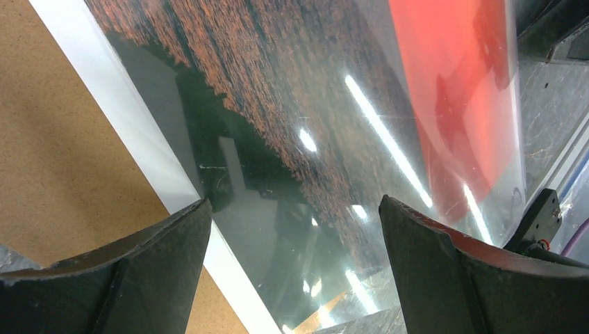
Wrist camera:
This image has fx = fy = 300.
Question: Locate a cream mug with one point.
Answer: I don't see any cream mug in this image.

